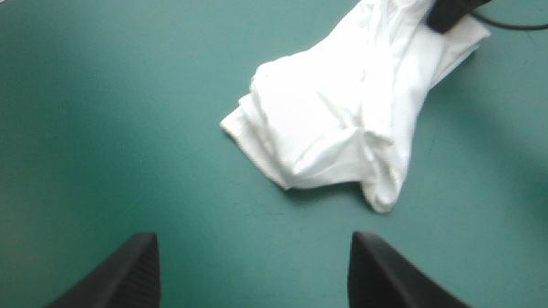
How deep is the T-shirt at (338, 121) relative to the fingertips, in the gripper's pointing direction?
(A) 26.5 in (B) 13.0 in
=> (B) 13.0 in
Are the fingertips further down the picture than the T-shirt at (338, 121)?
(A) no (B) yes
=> (B) yes
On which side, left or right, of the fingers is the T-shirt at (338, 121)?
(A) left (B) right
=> (B) right
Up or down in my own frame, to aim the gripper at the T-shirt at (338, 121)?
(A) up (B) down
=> (B) down
